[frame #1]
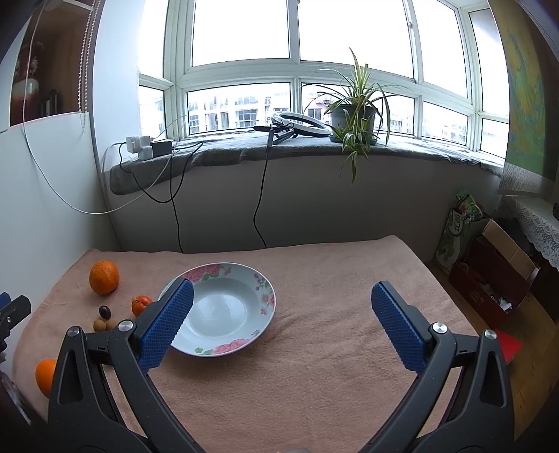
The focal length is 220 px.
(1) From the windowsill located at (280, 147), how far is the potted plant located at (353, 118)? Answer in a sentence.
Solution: The estimated distance from the potted plant located at (353, 118) to the windowsill located at (280, 147) is 7.5 inches.
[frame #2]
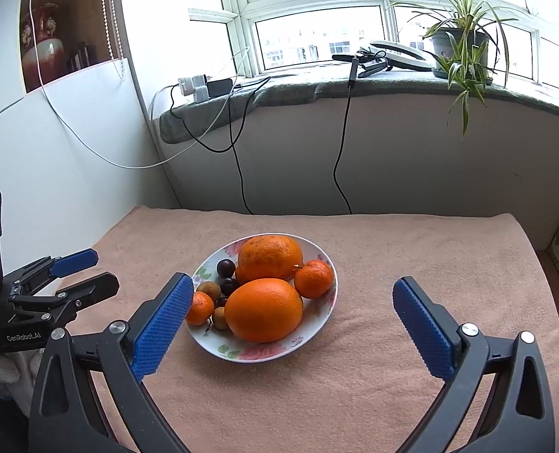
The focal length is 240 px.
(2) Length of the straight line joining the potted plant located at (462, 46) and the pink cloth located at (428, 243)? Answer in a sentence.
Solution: The 3D distance between the potted plant located at (462, 46) and the pink cloth located at (428, 243) comes to 12.6 inches.
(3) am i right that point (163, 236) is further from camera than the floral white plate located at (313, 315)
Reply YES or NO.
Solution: YES.
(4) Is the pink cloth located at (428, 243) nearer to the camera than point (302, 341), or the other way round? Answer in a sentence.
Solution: Comparing point (302, 341) and the pink cloth located at (428, 243), the smaller distance from the camera belongs to point (302, 341).
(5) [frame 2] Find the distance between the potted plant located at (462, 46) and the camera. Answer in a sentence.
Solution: In camera coordinates, the potted plant located at (462, 46) has a depth of 8.4 inches.
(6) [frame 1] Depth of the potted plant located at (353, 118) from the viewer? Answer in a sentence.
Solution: Looking through the camera, the potted plant located at (353, 118) is about 17.5 inches away.
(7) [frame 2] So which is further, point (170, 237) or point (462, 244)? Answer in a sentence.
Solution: Checking point (170, 237) against point (462, 244), the farther from the camera turns out to be point (170, 237).
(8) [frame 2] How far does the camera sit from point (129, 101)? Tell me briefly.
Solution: Along the camera's viewing axis, point (129, 101) is 19.1 inches out.
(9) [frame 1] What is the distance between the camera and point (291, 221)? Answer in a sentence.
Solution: By my estimate, point (291, 221) is 22.8 inches from the camera.
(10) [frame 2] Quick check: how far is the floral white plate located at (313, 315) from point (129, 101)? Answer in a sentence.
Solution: The floral white plate located at (313, 315) and point (129, 101) are 25.4 inches apart.
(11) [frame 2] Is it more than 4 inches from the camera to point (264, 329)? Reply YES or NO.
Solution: YES.
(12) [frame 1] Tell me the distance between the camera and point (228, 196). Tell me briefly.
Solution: Point (228, 196) has a depth from the camera of 21.1 inches.
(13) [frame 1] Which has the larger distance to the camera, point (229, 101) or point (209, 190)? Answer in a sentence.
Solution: Measured from the camera, the farther of point (229, 101) and point (209, 190) is point (229, 101).
